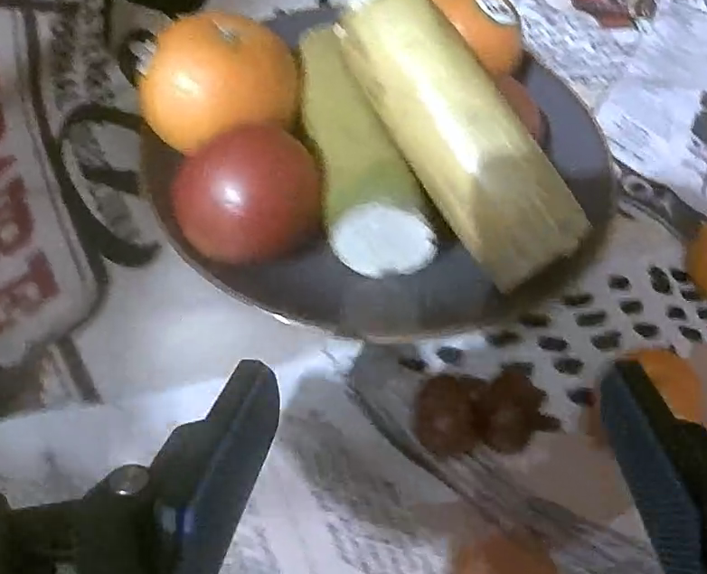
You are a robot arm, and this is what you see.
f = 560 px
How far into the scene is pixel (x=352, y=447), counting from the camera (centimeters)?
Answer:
16.3
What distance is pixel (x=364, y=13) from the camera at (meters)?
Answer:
0.164
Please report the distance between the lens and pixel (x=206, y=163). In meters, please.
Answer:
0.159
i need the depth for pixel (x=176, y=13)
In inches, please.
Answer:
9.8
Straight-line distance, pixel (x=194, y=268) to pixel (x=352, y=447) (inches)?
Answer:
2.9
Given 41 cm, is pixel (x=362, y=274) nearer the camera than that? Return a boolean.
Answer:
true
